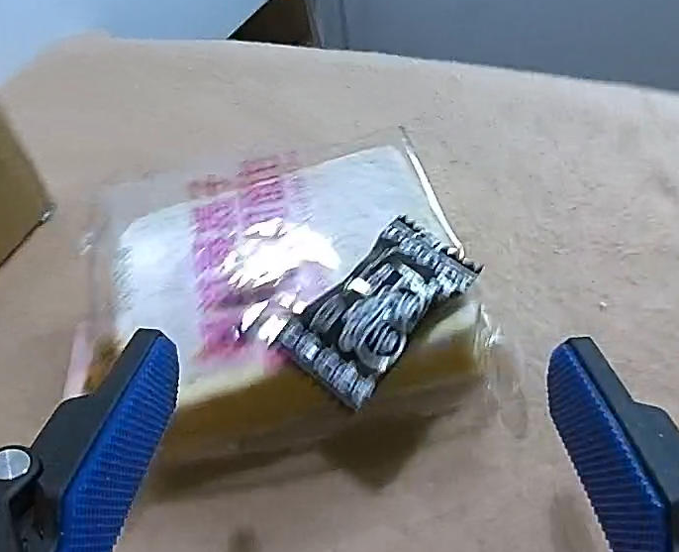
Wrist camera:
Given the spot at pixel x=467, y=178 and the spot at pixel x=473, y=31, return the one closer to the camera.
spot at pixel x=467, y=178
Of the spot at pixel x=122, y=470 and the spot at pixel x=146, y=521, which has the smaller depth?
spot at pixel x=122, y=470
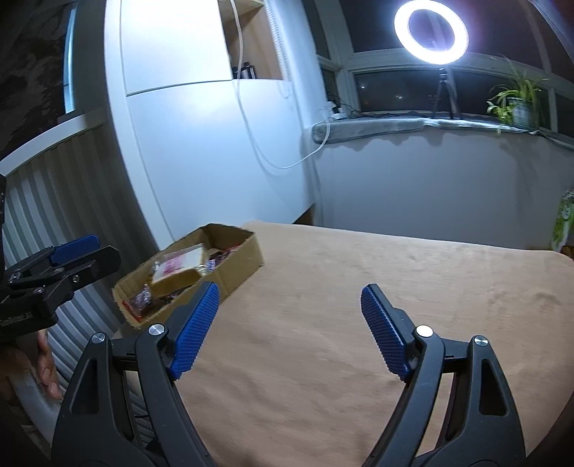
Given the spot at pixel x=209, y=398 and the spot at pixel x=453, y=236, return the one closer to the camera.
spot at pixel x=209, y=398
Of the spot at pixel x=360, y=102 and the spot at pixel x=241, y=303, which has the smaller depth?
spot at pixel x=241, y=303
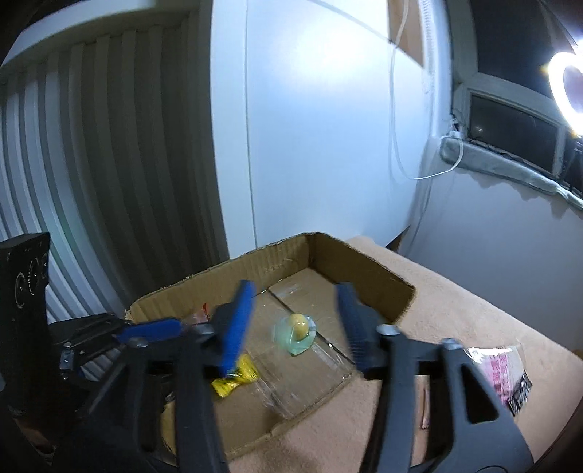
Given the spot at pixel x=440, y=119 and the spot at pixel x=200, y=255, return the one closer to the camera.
spot at pixel x=200, y=255
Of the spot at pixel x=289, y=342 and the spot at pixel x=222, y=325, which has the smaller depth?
spot at pixel x=222, y=325
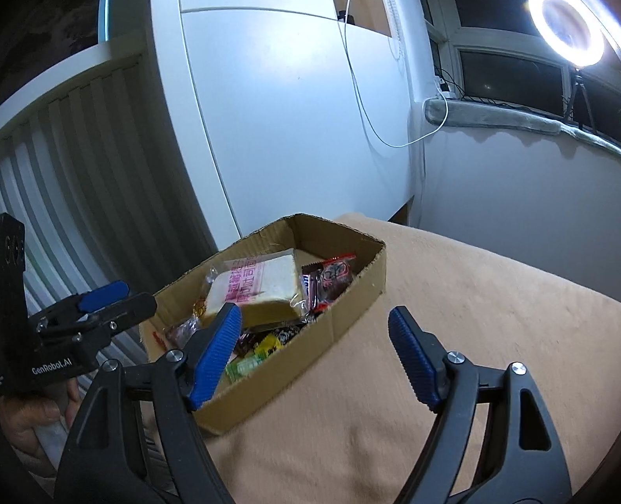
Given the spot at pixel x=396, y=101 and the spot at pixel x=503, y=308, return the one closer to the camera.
spot at pixel x=503, y=308
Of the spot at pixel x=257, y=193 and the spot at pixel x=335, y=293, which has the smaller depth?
spot at pixel x=335, y=293
